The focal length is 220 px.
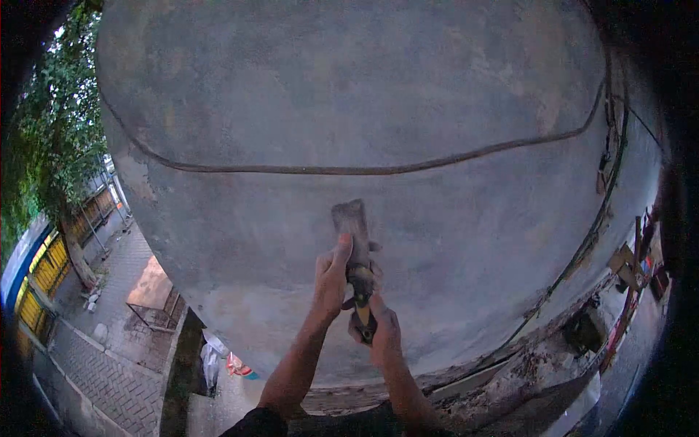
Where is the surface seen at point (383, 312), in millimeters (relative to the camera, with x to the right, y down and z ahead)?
(59, 115, 262)

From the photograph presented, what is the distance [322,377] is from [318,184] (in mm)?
979

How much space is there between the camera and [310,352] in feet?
0.937

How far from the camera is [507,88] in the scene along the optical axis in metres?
0.210

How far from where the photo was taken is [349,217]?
290mm

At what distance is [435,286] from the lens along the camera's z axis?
1.483 ft

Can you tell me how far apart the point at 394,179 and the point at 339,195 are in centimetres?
7.8

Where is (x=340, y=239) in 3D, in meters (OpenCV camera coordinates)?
(0.005, 0.024, 0.296)

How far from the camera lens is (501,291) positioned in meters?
0.529

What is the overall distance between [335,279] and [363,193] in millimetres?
121

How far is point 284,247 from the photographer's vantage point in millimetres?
347

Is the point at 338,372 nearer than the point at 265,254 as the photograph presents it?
No

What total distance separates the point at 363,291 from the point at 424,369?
0.990 meters

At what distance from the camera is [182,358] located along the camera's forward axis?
1687 millimetres

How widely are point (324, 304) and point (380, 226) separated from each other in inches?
5.76

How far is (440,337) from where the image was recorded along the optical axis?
0.676 m

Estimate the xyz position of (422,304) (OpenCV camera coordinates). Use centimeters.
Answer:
(20.6, 20.0, 48.4)

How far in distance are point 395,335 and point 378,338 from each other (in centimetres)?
2.4

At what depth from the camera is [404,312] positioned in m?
0.488
